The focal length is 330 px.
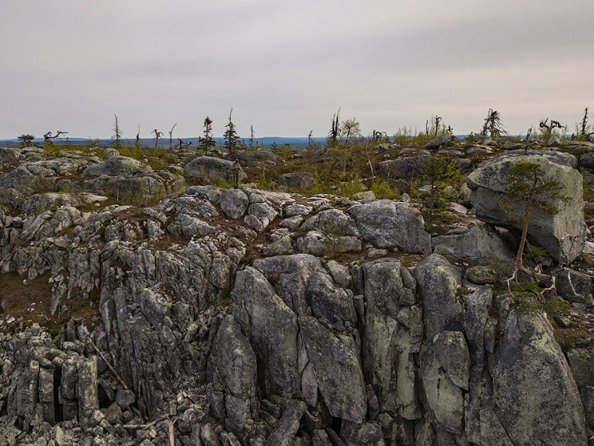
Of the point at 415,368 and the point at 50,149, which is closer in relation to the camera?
the point at 415,368

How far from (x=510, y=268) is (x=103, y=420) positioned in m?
18.6

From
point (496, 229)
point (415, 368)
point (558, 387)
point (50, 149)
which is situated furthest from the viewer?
point (50, 149)

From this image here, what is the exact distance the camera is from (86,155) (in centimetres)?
3662

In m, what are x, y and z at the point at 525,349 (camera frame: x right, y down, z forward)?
(8.02, 4.48, 11.69)

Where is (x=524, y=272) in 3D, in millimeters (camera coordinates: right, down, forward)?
(9495, 2140, 14205)

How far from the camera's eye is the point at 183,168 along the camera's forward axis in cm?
3748

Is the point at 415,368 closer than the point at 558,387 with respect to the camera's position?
No

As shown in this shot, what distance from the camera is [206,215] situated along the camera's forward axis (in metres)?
20.5

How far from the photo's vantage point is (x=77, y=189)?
89.1 feet

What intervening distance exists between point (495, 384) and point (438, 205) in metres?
10.0

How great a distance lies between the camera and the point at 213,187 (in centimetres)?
2307

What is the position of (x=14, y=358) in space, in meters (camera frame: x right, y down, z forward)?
(-13.33, 6.42, 14.65)

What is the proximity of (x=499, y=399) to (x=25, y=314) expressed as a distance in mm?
22223

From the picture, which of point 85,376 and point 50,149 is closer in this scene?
point 85,376

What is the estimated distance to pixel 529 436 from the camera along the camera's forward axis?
11064 mm

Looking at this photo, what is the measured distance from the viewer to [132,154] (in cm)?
3931

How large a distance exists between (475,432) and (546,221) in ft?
30.7

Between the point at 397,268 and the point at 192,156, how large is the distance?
37364mm

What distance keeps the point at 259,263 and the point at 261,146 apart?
143ft

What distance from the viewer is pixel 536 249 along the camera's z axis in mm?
14121

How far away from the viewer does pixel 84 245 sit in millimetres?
19257

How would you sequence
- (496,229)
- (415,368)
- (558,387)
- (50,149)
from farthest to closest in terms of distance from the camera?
(50,149), (496,229), (415,368), (558,387)
